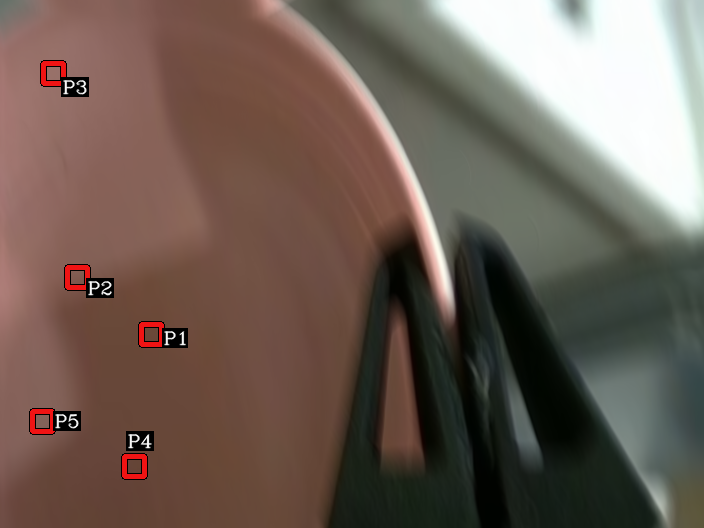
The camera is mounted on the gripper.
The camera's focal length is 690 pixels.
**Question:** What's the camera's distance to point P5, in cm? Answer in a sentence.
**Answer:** The camera's distance to point P5 comes out to 20.8 cm.

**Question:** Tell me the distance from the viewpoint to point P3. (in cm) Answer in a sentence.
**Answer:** The distance from the camera to point P3 is 19.0 cm.

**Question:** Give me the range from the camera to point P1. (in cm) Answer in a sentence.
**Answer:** The camera's distance to point P1 comes out to 20.1 cm.

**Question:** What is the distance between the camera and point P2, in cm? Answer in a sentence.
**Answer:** In this image, the depth of point P2 is roughly 21.0 cm.

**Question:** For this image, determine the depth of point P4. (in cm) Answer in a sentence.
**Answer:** From the lens, point P4 is about 19.8 cm away.

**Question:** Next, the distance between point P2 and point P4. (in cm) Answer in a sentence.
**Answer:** In the real scene, point P2 and point P4 are separated by 5.9 cm, point to point.

